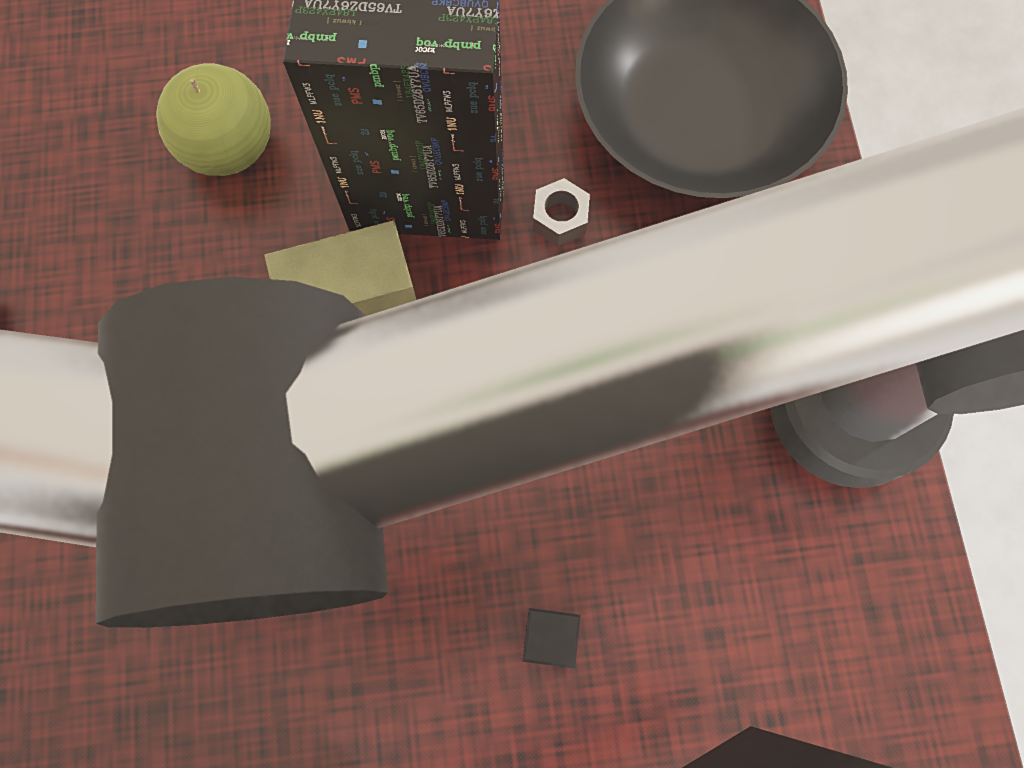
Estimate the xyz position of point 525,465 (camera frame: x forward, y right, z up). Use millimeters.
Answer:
(223, 3, -20)

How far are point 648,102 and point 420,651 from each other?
36.0cm

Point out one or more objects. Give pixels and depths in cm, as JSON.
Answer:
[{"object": "block", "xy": [551, 638], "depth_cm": 46.5}, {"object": "nut", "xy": [565, 197], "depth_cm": 55.6}]

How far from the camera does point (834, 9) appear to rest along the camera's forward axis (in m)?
1.606

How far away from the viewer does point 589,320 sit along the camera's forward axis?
213 millimetres

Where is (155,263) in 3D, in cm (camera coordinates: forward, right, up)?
(55.5, -21.6, 7.3)

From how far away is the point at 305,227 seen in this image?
561 mm

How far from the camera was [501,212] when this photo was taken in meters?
0.556

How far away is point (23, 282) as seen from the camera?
0.552 m

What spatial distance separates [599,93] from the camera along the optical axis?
565mm

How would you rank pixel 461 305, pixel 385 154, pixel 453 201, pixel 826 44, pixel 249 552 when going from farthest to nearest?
pixel 826 44
pixel 453 201
pixel 385 154
pixel 461 305
pixel 249 552

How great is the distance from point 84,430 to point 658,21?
0.480 m

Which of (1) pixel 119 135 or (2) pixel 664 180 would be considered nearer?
(2) pixel 664 180

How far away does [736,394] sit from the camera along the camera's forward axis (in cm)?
21.9

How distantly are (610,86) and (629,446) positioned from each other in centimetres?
40.0

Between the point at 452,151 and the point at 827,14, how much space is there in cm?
138.5

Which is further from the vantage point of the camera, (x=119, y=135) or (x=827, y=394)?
(x=119, y=135)

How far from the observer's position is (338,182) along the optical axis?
50.2cm
